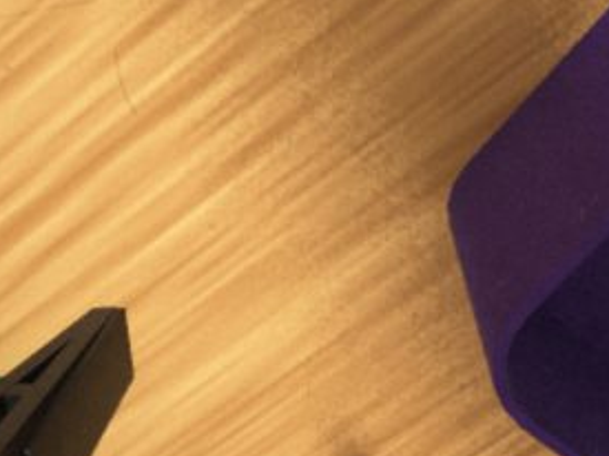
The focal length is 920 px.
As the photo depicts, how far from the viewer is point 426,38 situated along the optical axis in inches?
8.23

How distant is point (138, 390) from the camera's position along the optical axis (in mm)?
248

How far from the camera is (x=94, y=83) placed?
8.53 inches

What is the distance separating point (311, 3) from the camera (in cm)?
20.7

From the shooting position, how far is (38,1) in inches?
8.27

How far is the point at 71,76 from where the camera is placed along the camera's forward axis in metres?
0.216

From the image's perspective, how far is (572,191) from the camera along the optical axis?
16.2cm

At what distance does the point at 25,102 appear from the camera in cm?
21.9

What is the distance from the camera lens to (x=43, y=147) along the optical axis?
0.732ft
